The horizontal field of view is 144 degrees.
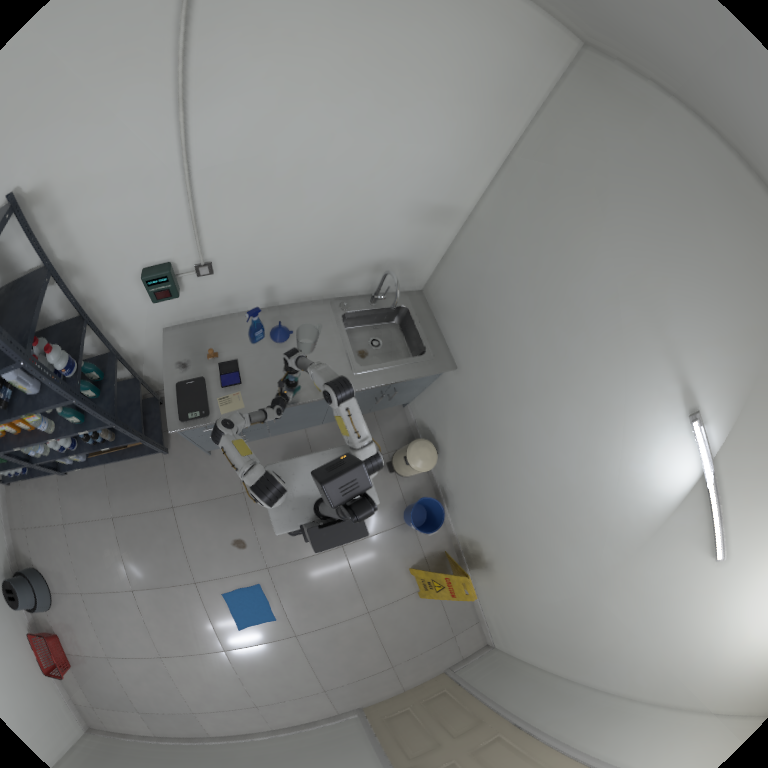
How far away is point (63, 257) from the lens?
27.06 inches

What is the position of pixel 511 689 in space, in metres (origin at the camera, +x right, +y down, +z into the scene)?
(0.927, 2.221, 1.287)

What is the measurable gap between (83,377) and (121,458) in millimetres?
847

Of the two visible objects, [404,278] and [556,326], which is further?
[404,278]

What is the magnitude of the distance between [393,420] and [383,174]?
195.6 centimetres

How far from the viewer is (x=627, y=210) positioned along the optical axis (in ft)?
2.342

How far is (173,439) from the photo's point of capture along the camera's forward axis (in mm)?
1997

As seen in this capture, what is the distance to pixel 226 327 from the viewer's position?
1.543 metres

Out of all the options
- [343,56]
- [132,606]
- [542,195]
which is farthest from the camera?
[132,606]

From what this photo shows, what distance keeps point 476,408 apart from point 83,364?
2.286 m

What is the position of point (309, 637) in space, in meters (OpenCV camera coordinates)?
(-0.565, 1.921, 1.718)

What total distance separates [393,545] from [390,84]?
275.5 centimetres

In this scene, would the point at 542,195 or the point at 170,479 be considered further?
the point at 170,479

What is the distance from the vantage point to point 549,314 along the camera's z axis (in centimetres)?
118.5

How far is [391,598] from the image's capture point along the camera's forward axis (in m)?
2.020

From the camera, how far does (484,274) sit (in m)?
1.493

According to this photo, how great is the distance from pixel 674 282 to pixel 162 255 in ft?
6.434

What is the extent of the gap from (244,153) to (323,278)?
88.3 cm

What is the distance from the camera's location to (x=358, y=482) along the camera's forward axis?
0.535 meters

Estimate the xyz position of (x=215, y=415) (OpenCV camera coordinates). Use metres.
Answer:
(-0.834, 0.156, 1.355)

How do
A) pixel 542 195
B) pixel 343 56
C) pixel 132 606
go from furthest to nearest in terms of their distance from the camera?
pixel 132 606 > pixel 542 195 > pixel 343 56

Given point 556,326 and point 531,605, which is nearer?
point 556,326

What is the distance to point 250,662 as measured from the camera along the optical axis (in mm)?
1484
